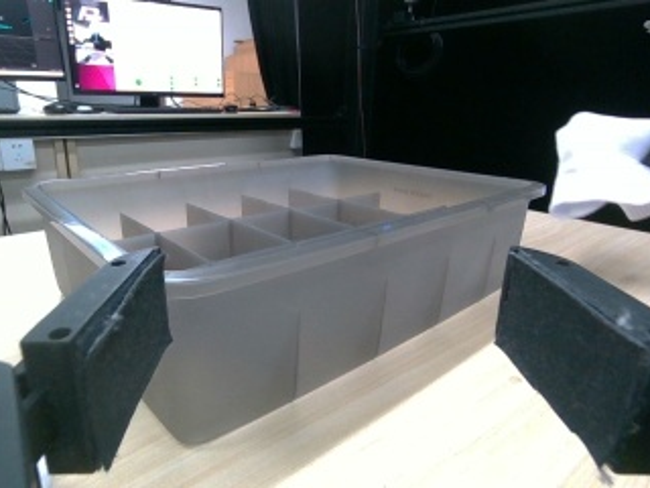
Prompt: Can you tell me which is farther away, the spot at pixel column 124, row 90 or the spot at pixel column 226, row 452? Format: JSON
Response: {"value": "spot at pixel column 124, row 90"}

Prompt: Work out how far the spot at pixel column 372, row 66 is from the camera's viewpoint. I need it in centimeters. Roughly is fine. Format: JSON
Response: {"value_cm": 139}

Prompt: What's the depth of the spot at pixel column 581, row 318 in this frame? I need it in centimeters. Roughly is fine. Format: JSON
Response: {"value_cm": 8}

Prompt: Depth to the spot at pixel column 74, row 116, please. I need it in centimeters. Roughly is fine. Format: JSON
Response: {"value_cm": 113}

